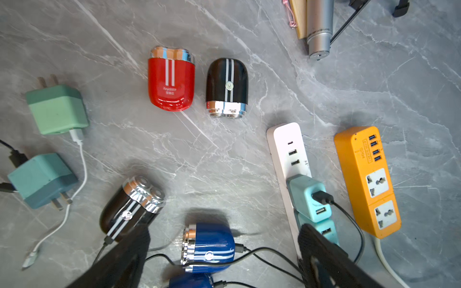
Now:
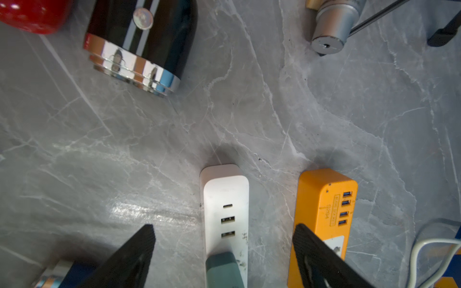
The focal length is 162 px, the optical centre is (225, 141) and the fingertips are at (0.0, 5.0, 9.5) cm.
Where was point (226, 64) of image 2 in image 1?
[264, 88]
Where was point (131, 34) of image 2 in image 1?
[226, 94]
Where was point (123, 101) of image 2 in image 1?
[219, 128]
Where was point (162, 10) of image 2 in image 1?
[235, 78]
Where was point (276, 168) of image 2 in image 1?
[315, 138]
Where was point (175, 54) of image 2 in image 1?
[243, 94]
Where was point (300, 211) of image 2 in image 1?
[344, 162]
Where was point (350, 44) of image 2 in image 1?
[335, 44]
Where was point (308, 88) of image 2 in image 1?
[318, 81]
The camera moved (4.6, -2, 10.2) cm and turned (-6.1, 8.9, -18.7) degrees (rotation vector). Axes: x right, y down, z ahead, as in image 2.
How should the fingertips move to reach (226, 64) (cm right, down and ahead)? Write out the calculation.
In image 1: (264, 88)
Lens distortion: small
With the camera's turn undone = (264, 88) rotated by (6.1, -8.9, 18.7) degrees = (257, 82)
Shift in x = 257 - 226 = 31 px
Pixels from centre = 257 - 225 = 32 px
Depth = (focal length · move right - pixels from centre · move ahead) / shift = (162 · 4.6 - 32 · 10.2) / 31 = (745.2 - 326.4) / 31 = 418.8 / 31 = 13.5 cm
Right of the camera ≈ 0.1 cm
Down from the camera ≈ -6.0 cm
From the fingertips = (right, down, depth) - fingertips = (0.1, -6.0, 13.5) - (0.0, 5.0, 9.5) = (0.1, -11.0, 4.0) cm
Between the fingers? no
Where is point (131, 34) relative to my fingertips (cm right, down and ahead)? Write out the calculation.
In image 1: (226, 94)
Lens distortion: small
With the camera's turn undone = (226, 94) rotated by (6.1, -8.9, 18.7) degrees = (219, 73)
Shift in x = 219 - 131 = 88 px
Pixels from centre = 219 - 225 = -6 px
Depth = (focal length · move right - pixels from centre · move ahead) / shift = (162 · 4.6 - (-6) · 10.2) / 88 = (745.2 - (-61.2)) / 88 = 806.4 / 88 = 9.2 cm
Right of the camera ≈ -5.3 cm
Down from the camera ≈ -5.7 cm
From the fingertips = (right, down, depth) - fingertips = (-5.3, -5.7, 9.2) - (0.0, 5.0, 9.5) = (-5.3, -10.7, -0.3) cm
Between the fingers? no
